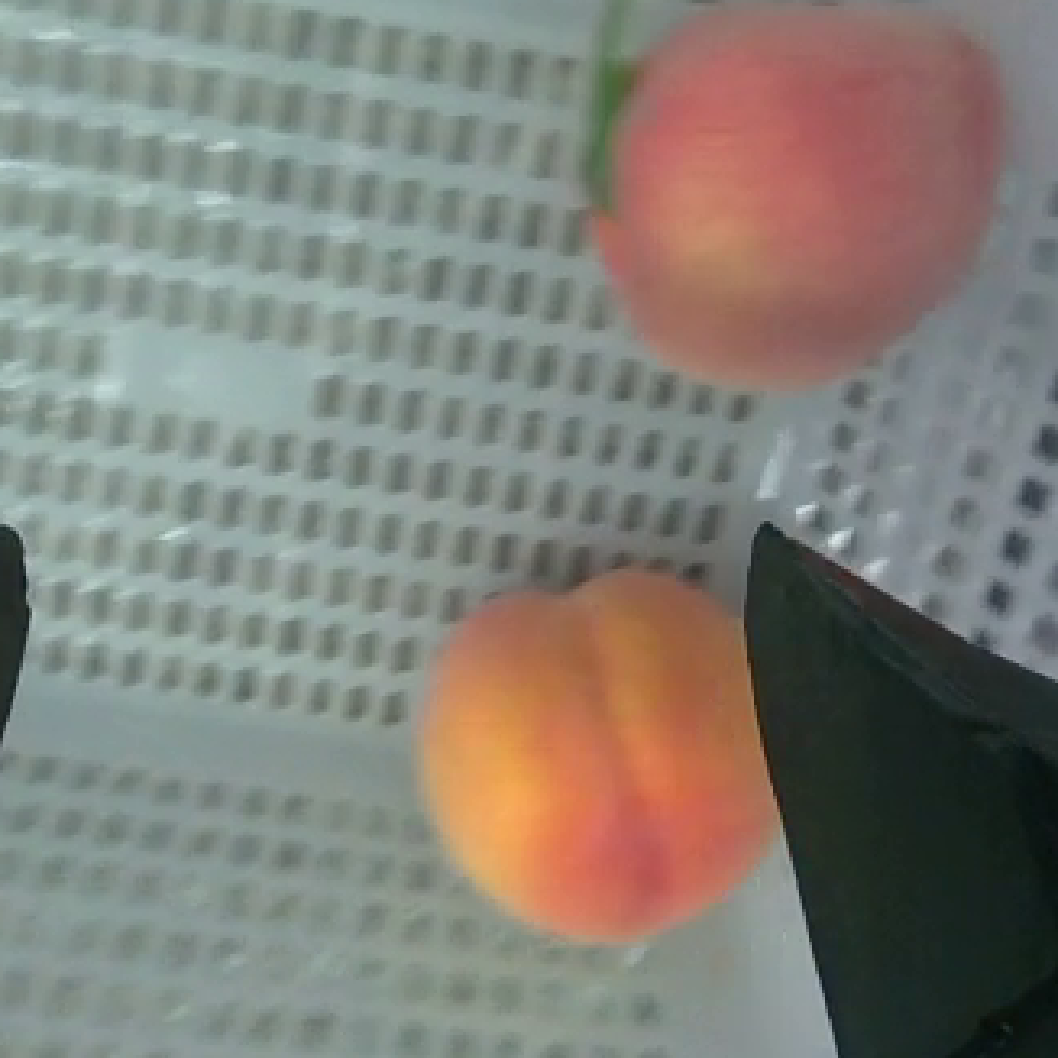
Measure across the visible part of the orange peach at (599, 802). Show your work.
True size: about 7.1 cm
Edge pixels: (559, 596), (627, 939)
Apparent size = sqrt((627 - 559)^2 + (939 - 596)^2) = 350 px
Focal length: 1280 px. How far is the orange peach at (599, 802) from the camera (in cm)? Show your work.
Depth = focal length * true size / apparent size = 1280 * 7.1 / 350 = 26.0 cm
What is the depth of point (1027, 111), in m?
0.226
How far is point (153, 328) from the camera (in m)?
0.290
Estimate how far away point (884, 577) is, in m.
0.270
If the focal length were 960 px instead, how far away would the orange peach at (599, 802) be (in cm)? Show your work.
Depth = focal length * true size / apparent size = 960 * 7.1 / 350 = 19.5 cm
